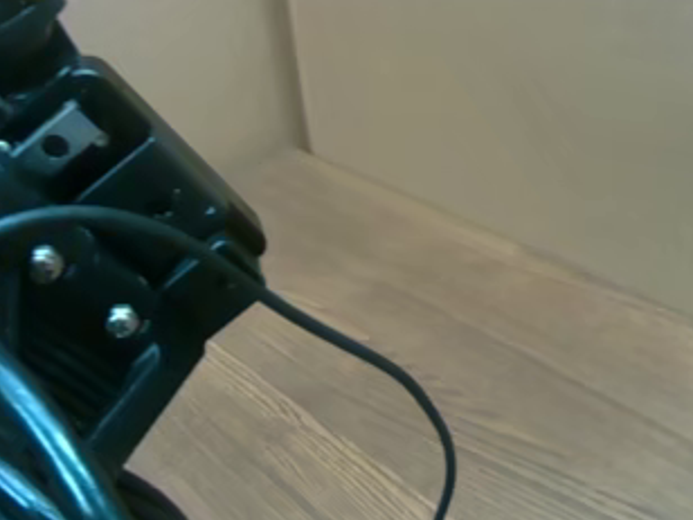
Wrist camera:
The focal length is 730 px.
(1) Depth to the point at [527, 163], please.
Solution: 89.7 cm or so.
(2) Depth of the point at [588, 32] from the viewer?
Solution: Maybe 75.2 cm.
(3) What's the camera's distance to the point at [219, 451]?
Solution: 73.9 cm or so.
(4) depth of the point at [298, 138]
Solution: Roughly 129.2 cm from the viewpoint.
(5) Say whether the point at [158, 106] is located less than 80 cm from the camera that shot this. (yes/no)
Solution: no
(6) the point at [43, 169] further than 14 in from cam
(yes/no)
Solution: no
